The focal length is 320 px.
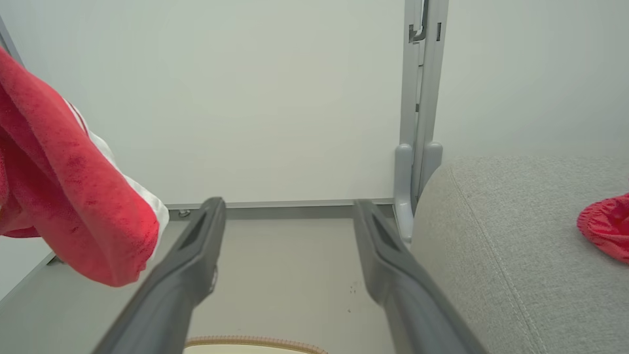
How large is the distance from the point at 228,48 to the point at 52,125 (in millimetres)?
681

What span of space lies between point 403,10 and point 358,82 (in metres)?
0.17

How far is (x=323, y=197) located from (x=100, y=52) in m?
0.70

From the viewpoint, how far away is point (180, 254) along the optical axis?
0.266ft

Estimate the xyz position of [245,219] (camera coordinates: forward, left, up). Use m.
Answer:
(1.045, 0.228, -0.142)

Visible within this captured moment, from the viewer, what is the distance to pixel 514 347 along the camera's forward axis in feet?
0.92

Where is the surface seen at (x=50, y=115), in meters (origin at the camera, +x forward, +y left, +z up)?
(0.139, 0.124, 0.030)

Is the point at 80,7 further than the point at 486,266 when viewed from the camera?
Yes

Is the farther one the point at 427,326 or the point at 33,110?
the point at 33,110

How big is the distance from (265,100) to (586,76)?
0.70m

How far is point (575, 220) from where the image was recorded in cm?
35.3

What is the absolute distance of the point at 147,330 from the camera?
61 millimetres

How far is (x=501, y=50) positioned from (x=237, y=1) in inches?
22.38

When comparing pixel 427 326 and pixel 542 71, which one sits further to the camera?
pixel 542 71

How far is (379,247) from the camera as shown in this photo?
0.09 metres

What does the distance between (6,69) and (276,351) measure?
1.591ft

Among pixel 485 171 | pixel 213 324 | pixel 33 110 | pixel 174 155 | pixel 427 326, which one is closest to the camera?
pixel 427 326

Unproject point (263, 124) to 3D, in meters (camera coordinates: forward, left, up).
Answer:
(0.842, 0.133, 0.137)

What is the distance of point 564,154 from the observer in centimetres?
46.9

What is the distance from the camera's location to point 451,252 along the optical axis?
420mm

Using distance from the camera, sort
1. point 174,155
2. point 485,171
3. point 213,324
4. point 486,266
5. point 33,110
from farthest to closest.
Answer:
1. point 174,155
2. point 213,324
3. point 485,171
4. point 486,266
5. point 33,110

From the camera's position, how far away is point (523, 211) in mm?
389

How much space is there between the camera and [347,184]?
913mm
